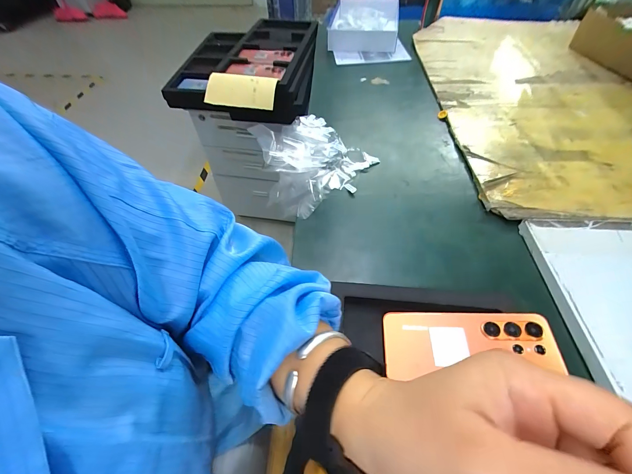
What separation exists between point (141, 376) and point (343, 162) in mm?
447

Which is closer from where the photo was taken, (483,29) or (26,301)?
(26,301)

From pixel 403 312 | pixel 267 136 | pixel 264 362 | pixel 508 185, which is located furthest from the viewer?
pixel 267 136

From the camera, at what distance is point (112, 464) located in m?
0.157

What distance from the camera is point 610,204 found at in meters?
0.443

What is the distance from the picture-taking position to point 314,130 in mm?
532

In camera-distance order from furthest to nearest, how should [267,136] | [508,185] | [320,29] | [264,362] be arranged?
[320,29], [267,136], [508,185], [264,362]

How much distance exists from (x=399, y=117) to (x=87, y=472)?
2.266 ft

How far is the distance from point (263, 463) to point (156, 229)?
0.326 meters

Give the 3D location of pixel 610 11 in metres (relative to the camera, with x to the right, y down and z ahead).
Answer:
(0.768, -0.589, 0.743)

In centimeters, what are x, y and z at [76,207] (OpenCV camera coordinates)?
(-13.6, -1.7, 16.2)

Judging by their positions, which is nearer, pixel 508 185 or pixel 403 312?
pixel 403 312

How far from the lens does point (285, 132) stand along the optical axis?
0.530m

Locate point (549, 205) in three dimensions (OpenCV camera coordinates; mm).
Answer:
(363, -49, 444)

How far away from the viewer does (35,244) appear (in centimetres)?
14.7

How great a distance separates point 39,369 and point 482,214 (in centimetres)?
52.2

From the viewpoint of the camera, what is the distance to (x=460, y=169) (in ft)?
1.724

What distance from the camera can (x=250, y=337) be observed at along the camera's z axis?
0.690 ft

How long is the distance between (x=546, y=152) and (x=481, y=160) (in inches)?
5.33

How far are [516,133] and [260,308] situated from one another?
0.629 m

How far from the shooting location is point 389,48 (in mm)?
827

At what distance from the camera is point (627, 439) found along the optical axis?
0.102 meters

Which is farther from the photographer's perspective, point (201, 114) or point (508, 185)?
point (201, 114)
